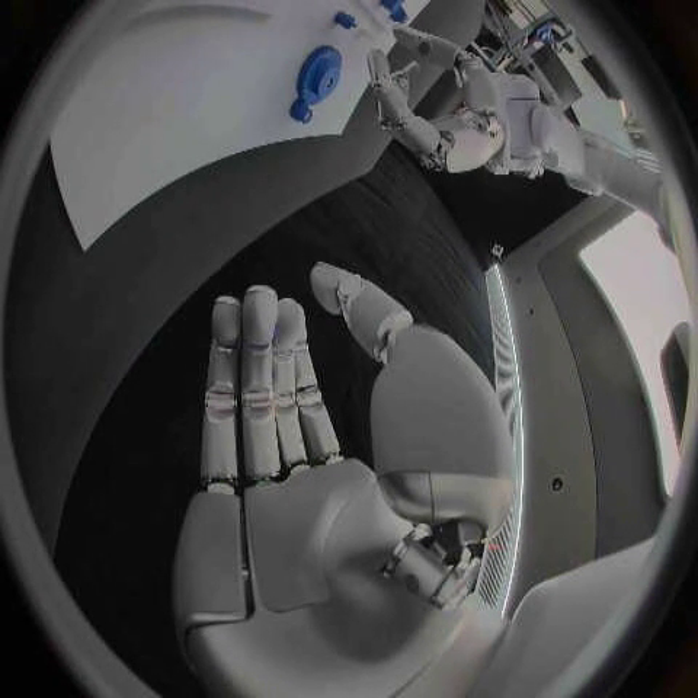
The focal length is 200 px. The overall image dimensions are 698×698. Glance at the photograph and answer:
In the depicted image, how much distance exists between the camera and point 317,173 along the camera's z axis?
1.168ft

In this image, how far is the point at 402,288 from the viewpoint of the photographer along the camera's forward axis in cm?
107.3

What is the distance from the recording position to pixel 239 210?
8.92 inches

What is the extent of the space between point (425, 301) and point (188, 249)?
1.218 metres

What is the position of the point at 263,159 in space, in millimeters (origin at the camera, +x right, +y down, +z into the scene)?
(-100, -191, 191)

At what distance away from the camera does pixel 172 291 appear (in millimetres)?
195

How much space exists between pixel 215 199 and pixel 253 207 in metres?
0.091

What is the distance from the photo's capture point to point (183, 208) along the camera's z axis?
0.137 meters

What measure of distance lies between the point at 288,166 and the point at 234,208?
10.4 centimetres

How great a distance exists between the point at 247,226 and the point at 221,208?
0.088 metres

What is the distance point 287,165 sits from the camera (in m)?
0.244

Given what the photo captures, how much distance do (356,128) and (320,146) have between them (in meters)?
0.123

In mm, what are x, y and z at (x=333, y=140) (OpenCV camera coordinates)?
(-19, -318, 294)

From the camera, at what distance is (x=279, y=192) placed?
28.9cm

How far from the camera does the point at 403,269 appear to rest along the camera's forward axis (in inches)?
45.01

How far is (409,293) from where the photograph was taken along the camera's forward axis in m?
1.097

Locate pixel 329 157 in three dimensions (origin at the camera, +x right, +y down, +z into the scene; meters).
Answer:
(-0.030, -0.321, 0.339)
